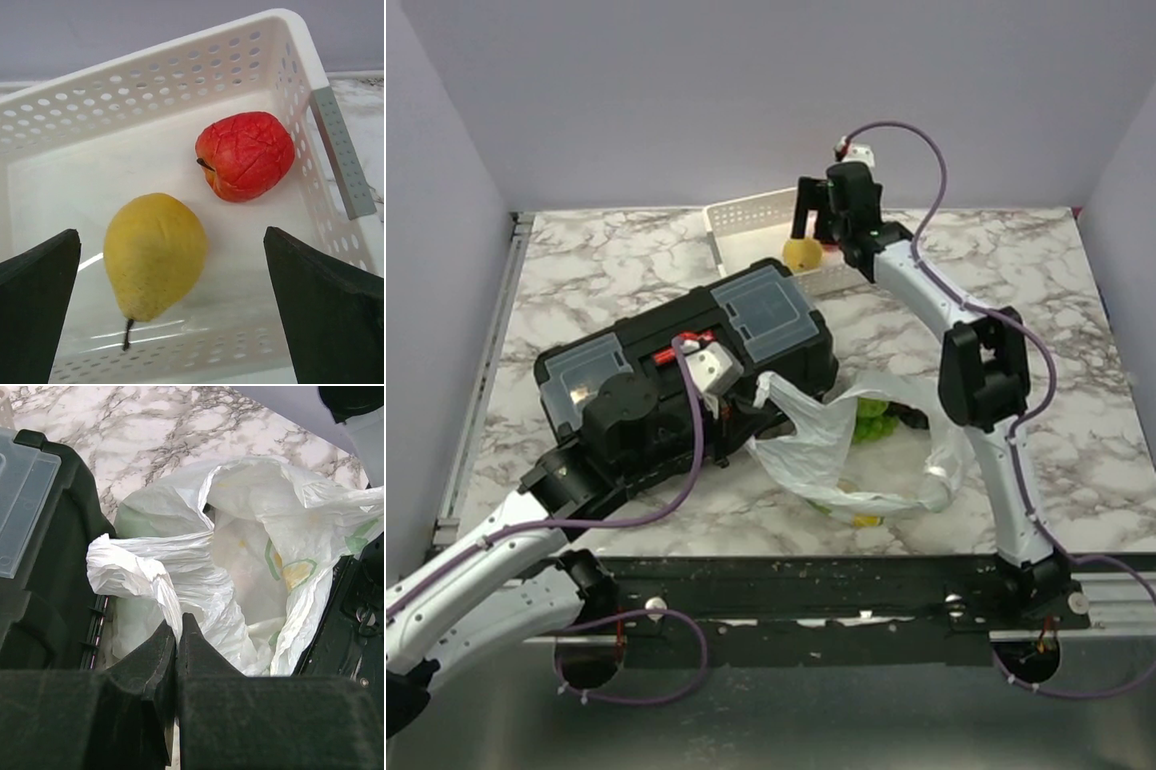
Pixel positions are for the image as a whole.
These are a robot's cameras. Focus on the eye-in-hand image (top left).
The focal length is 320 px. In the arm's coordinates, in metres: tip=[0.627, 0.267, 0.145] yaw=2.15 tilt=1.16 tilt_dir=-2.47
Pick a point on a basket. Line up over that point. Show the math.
Basket: pixel (303, 72)
Spot straight below the gripper: (198, 250)
Offset right in the image ≈ 0.075 m
Offset up in the image ≈ 0.102 m
Image right, in the arm's axes = (cos(yaw), sin(yaw)) = (cos(2.15), sin(2.15)) = (-0.547, 0.837)
Image up, in the arm's axes = (-sin(yaw), cos(yaw)) = (-0.837, -0.547)
Move = offset right × image right + offset up × image up = 0.075 × (-0.547, 0.837) + 0.102 × (-0.837, -0.547) = (-0.126, 0.007) m
New position = tip + move = (0.627, 0.267) + (-0.126, 0.007) = (0.501, 0.274) m
Distance to move = √((-0.126)² + 0.007²) = 0.126 m
Already lined up (within 0.02 m)? 0.126 ≥ 0.02, so no
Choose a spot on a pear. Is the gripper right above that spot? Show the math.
Pear: pixel (154, 252)
Spot straight below the gripper: (198, 250)
Offset right in the image ≈ -0.026 m
Offset up in the image ≈ -0.002 m
Image right, in the arm's axes = (cos(yaw), sin(yaw)) = (cos(2.15), sin(2.15)) = (-0.547, 0.837)
Image up, in the arm's axes = (-sin(yaw), cos(yaw)) = (-0.837, -0.547)
Move = offset right × image right + offset up × image up = -0.026 × (-0.547, 0.837) + (-0.002) × (-0.837, -0.547) = (0.016, -0.021) m
New position = tip + move = (0.627, 0.267) + (0.016, -0.021) = (0.643, 0.246) m
Distance to move = √(0.016² + (-0.021)²) = 0.026 m
Lined up (within 0.02 m)? 0.026 ≥ 0.02, so no
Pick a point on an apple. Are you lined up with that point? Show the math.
Apple: pixel (245, 156)
Spot straight below the gripper: (198, 250)
Offset right in the image ≈ 0.037 m
Offset up in the image ≈ 0.060 m
Image right, in the arm's axes = (cos(yaw), sin(yaw)) = (cos(2.15), sin(2.15)) = (-0.547, 0.837)
Image up, in the arm's axes = (-sin(yaw), cos(yaw)) = (-0.837, -0.547)
Move = offset right × image right + offset up × image up = 0.037 × (-0.547, 0.837) + 0.060 × (-0.837, -0.547) = (-0.070, -0.002) m
New position = tip + move = (0.627, 0.267) + (-0.070, -0.002) = (0.557, 0.265) m
Distance to move = √((-0.070)² + (-0.002)²) = 0.070 m
Lined up (within 0.02 m)? 0.070 ≥ 0.02, so no
